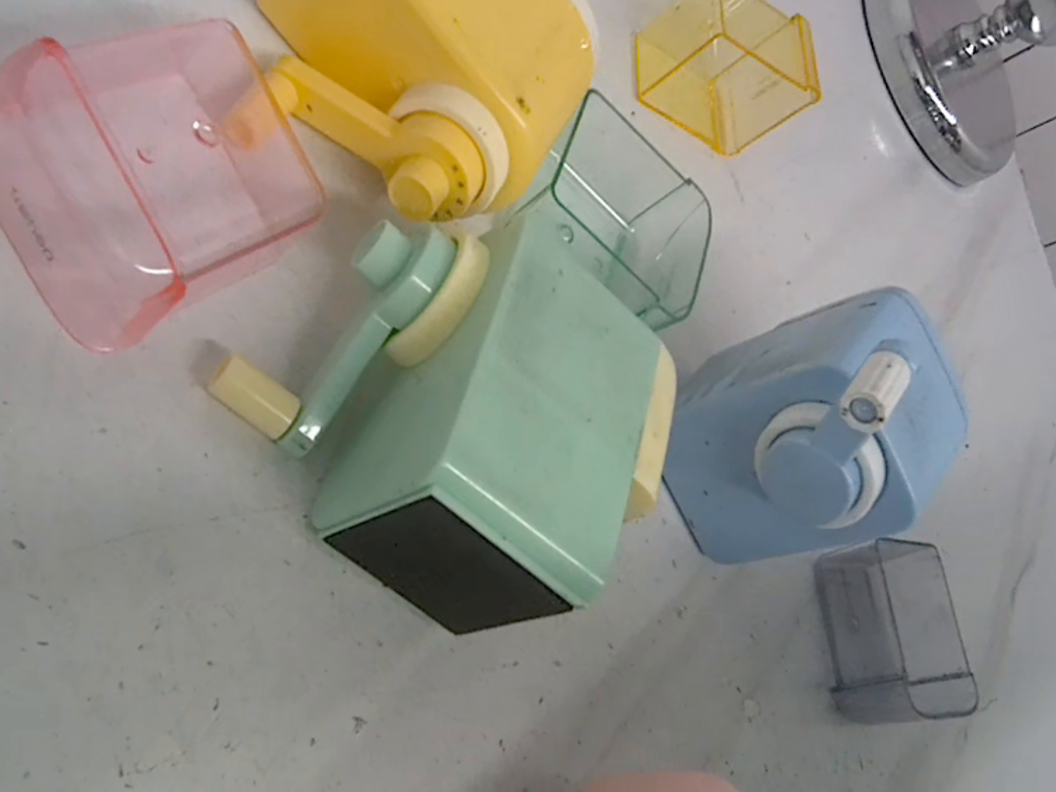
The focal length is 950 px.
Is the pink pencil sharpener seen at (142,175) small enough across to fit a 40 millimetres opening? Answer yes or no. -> no
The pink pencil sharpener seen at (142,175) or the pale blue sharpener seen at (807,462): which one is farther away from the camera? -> The pale blue sharpener is more distant.
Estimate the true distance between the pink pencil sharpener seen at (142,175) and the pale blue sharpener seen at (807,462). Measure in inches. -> Estimated: 7.4 inches.
